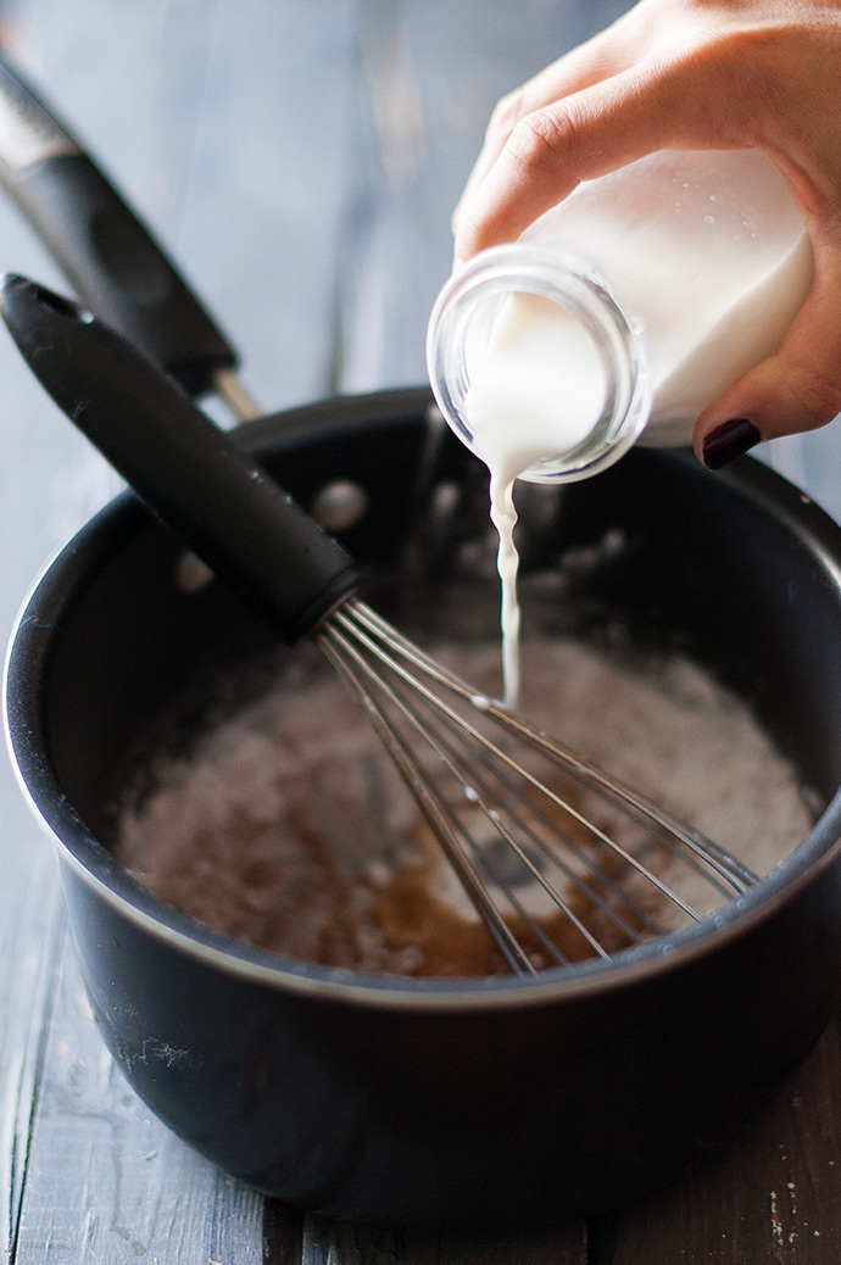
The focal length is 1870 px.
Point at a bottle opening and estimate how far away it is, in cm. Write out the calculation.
Location: (536, 364)
Edges: (473, 261), (600, 468)
Span in pixels = √((600 − 473)² + (468 − 261)²) = 243 px
Actual span ≈ 4.8 cm
Distance = focal length × actual span ÷ span in pixels = 1870 × 4.8 ÷ 243 = 36.9 cm
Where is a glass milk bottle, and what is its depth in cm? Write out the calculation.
Location: (617, 312)
Edges: (450, 423), (787, 199)
Span in pixels = √((787 − 450)² + (423 − 199)²) = 405 px
Actual span ≈ 8.0 cm
Distance = focal length × actual span ÷ span in pixels = 1870 × 8.0 ÷ 405 = 36.9 cm
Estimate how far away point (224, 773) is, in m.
0.465
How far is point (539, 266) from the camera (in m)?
0.346
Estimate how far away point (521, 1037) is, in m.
0.314
